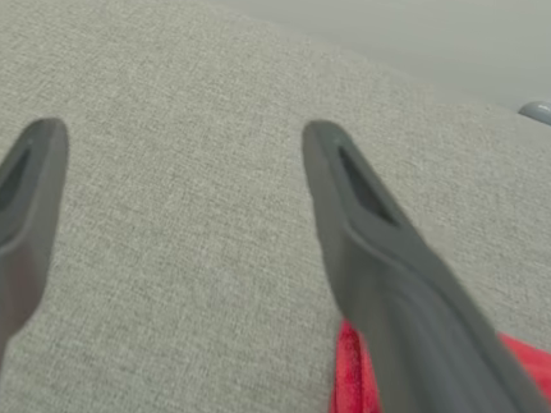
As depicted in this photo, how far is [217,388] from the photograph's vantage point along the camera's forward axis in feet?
0.712

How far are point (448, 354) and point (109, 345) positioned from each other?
0.534 feet

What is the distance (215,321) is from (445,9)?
1.786 ft

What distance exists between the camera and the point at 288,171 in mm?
300

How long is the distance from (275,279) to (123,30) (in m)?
0.184

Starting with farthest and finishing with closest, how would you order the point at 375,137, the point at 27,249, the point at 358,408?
1. the point at 375,137
2. the point at 358,408
3. the point at 27,249

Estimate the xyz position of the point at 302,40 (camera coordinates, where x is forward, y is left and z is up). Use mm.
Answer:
(420, -19, 113)

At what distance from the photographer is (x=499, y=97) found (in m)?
0.729

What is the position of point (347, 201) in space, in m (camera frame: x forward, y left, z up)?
(0.087, -0.010, 0.001)

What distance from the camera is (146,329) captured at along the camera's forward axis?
0.222 meters

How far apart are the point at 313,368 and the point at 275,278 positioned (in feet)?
0.123

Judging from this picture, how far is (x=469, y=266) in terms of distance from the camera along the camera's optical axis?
29.3 centimetres

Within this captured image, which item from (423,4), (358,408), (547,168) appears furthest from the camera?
(423,4)

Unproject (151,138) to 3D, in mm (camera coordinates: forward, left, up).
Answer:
(286, 57, 31)

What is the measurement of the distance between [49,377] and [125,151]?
10.8 centimetres

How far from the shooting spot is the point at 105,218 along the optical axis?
247mm

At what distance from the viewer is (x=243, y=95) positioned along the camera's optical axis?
336mm

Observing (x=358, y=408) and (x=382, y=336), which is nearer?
(x=382, y=336)

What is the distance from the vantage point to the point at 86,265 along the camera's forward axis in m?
0.230

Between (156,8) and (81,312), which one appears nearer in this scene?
(81,312)

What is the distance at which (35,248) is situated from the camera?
81mm

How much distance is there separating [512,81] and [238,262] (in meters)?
0.561

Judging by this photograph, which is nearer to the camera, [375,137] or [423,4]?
[375,137]
